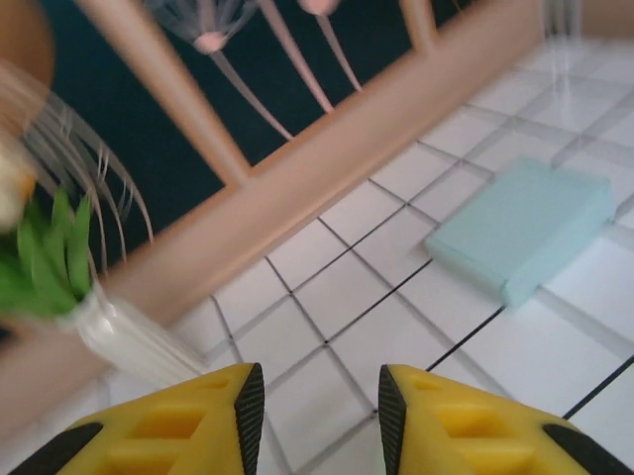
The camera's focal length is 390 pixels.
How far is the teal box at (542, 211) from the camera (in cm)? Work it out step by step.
True size ≈ 16.1 cm
Edges: (465, 278), (585, 174)
Size in pixels = √((585 - 465)² + (278 - 174)²) = 159 px
Distance from the camera = focal length · true size / size in pixels = 390 · 16.1 / 159 = 39.5 cm
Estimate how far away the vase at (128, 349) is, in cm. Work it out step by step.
True size ≈ 5.8 cm
Edges: (116, 366), (150, 320)
Size in pixels = √((150 - 116)² + (366 - 320)²) = 57 px
Distance from the camera = focal length · true size / size in pixels = 390 · 5.8 / 57 = 39.7 cm
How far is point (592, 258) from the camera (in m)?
0.38
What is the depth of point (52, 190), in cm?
47.0
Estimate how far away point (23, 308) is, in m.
0.34
